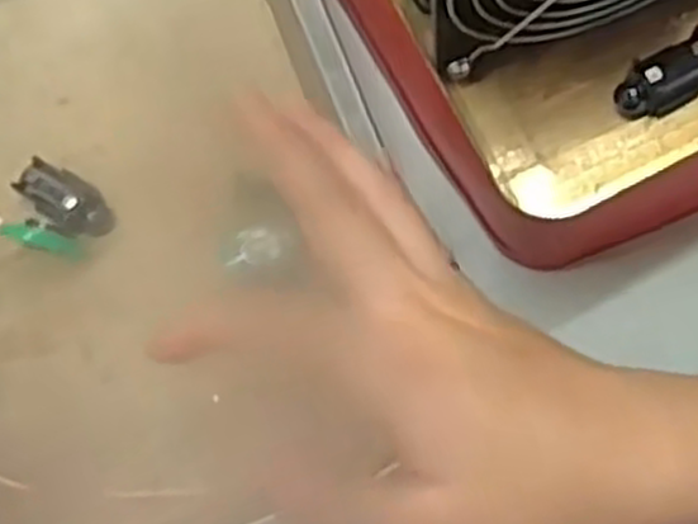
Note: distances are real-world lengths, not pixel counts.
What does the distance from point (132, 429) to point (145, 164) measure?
99mm

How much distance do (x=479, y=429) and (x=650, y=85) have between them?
0.121 meters

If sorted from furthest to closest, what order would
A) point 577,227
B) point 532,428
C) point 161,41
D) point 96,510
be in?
point 161,41 > point 96,510 > point 577,227 > point 532,428

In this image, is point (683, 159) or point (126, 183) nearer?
point (683, 159)

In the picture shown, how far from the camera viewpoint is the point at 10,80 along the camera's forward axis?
403 millimetres

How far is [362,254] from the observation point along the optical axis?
0.285 metres

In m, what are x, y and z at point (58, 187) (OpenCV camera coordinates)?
(-0.105, -0.028, 0.381)

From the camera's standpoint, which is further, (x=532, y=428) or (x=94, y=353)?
(x=94, y=353)

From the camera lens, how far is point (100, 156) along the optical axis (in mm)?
392

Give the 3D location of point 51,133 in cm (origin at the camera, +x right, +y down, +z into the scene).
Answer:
(-11.2, -4.9, 39.6)

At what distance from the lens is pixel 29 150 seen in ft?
1.295

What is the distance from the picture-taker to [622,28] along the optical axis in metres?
0.324

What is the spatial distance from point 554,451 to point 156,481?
153 millimetres

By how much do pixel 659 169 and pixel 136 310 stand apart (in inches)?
7.68

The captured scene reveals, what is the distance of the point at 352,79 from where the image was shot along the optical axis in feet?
1.219

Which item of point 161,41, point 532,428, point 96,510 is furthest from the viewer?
point 161,41

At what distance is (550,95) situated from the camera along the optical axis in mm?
320

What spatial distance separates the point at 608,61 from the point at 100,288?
0.202 meters

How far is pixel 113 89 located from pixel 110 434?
132 mm

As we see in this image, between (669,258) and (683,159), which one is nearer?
(683,159)

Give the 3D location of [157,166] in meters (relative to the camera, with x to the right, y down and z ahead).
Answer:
(-0.071, -0.036, 0.388)

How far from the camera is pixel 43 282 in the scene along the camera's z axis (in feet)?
1.265

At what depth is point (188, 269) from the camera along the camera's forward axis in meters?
0.379
